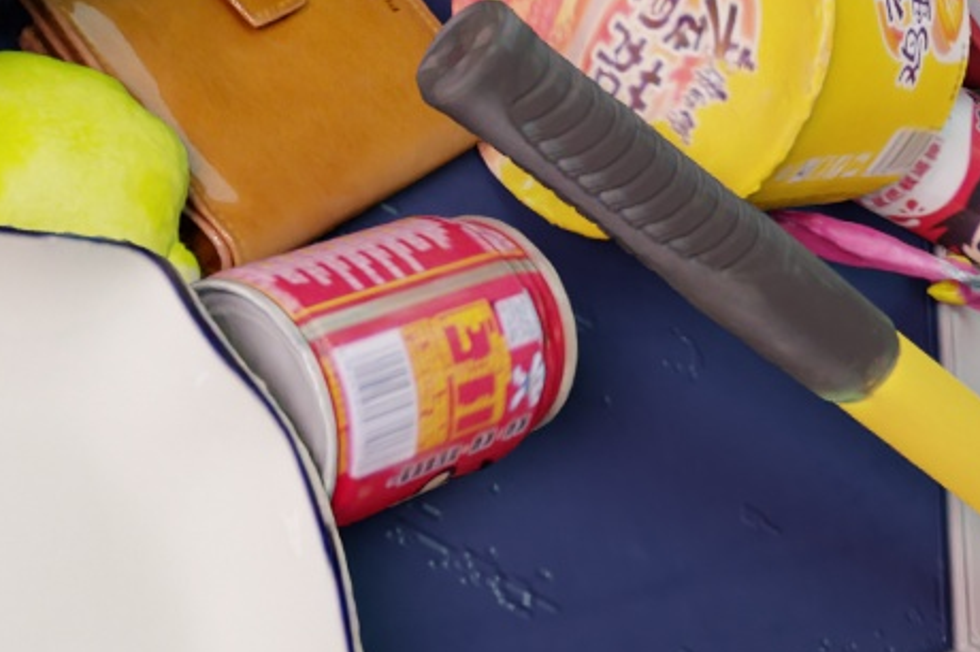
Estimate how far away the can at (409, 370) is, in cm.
48.7
